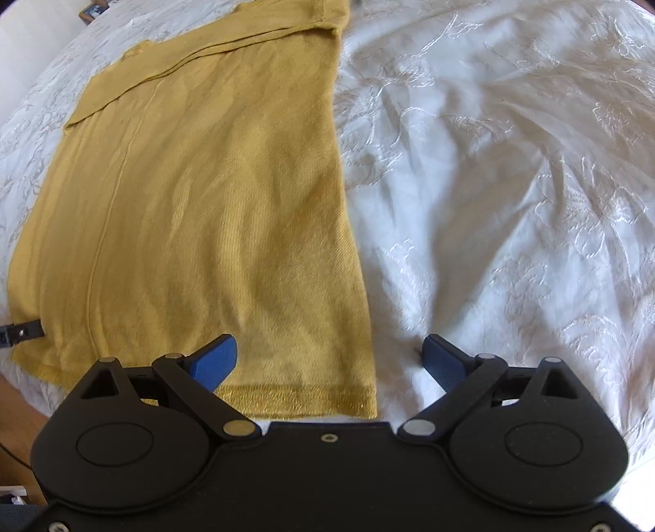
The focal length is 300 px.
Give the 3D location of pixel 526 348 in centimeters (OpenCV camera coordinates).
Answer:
(9.1, 3.7, 11.9)

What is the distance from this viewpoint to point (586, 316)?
0.113 metres

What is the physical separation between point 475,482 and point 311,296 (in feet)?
0.366

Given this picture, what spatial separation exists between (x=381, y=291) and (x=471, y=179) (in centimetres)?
8.0

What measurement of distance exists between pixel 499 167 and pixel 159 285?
203 millimetres

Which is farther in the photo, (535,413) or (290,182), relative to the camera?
(290,182)

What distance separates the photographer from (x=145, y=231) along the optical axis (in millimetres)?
167

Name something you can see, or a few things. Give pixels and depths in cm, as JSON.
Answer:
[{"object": "hem", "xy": [299, 399], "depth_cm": 12.9}]

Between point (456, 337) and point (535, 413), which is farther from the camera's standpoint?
point (456, 337)

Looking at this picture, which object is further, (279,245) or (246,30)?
(246,30)

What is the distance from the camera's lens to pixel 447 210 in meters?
0.147

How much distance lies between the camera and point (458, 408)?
6.1 centimetres

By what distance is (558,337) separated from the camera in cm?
11.5

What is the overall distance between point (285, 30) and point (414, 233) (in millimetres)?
253

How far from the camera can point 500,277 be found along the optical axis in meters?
0.130

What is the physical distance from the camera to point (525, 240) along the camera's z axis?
0.425 feet

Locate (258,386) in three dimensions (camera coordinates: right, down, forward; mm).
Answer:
(-35, 55, 133)

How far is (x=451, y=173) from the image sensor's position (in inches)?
6.07
